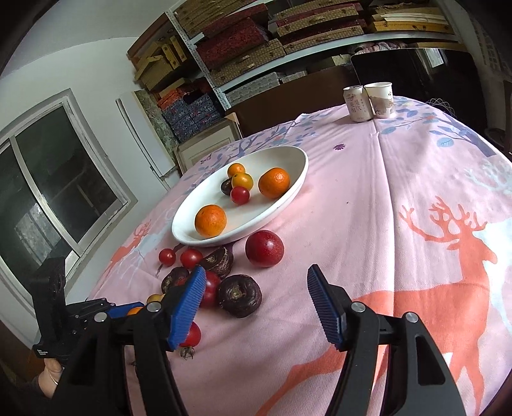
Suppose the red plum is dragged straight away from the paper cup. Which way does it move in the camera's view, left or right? Left.
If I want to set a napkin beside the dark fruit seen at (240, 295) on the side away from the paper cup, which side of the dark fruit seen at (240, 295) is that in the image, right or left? Left.
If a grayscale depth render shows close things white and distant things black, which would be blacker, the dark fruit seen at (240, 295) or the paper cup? The paper cup.
